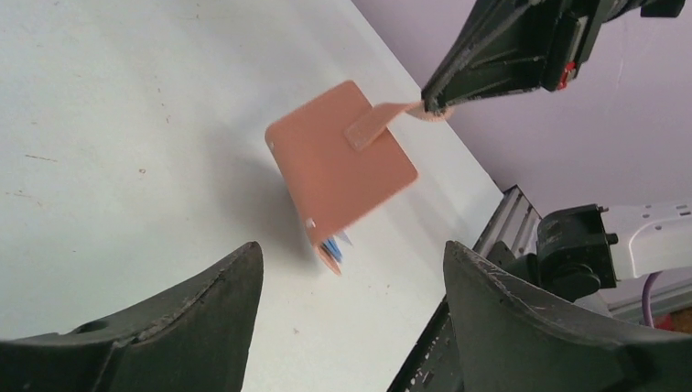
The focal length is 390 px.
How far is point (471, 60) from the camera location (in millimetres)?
246

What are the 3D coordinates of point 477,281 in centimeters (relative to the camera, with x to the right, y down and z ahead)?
(3.7, 2.4, 10.8)

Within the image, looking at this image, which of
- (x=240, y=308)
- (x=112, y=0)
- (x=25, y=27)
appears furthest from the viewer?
(x=112, y=0)

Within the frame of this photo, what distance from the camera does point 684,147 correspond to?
0.581 metres

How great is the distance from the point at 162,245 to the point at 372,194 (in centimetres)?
14.5

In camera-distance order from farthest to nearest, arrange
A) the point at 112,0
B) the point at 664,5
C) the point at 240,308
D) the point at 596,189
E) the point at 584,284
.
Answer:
the point at 596,189, the point at 584,284, the point at 112,0, the point at 664,5, the point at 240,308

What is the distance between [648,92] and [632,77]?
3.4 centimetres

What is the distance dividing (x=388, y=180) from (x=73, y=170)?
8.02 inches

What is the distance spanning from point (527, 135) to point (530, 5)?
0.518m

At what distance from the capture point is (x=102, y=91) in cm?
30.1

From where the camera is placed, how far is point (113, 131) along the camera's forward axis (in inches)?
11.38

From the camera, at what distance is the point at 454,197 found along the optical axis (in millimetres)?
562

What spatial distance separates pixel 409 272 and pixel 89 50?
1.135ft

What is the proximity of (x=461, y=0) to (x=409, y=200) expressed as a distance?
403mm

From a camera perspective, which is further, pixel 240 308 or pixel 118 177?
pixel 118 177

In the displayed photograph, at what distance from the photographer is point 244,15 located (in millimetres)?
473

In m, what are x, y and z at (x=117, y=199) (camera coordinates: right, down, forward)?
(-0.152, 0.002, 0.265)

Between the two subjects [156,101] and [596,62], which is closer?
[156,101]

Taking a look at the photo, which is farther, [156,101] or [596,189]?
[596,189]

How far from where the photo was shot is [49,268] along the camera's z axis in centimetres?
22.1

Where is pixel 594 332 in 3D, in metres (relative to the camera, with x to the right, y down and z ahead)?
(0.042, 0.023, 0.064)

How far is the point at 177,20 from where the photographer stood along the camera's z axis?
394 millimetres

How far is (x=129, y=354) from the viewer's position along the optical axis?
63mm
